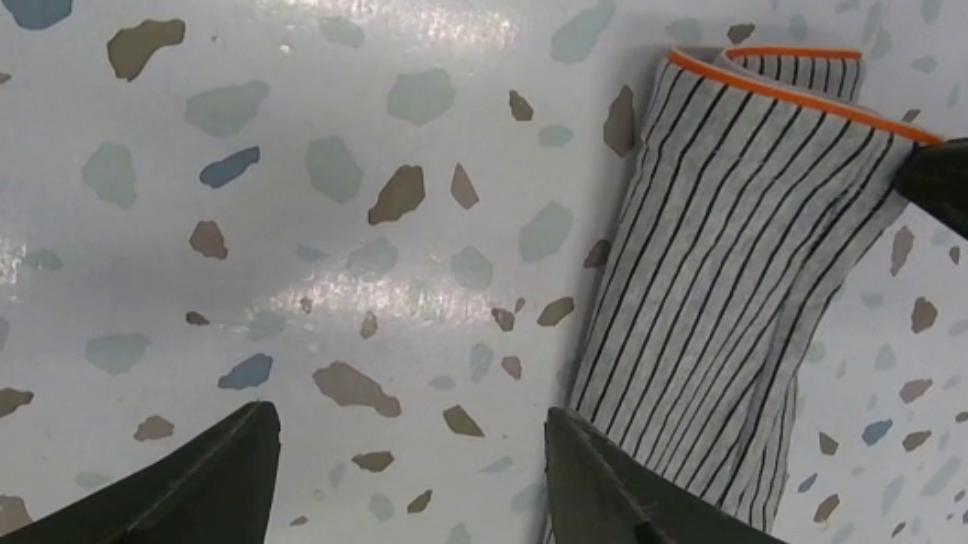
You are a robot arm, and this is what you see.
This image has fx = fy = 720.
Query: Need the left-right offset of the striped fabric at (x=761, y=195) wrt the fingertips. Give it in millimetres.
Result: 99 millimetres to the right
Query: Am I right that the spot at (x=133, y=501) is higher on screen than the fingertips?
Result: no
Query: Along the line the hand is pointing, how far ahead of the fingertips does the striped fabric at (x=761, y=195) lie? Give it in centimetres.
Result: 8.0 centimetres
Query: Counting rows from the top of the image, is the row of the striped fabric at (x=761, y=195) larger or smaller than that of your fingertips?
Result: smaller
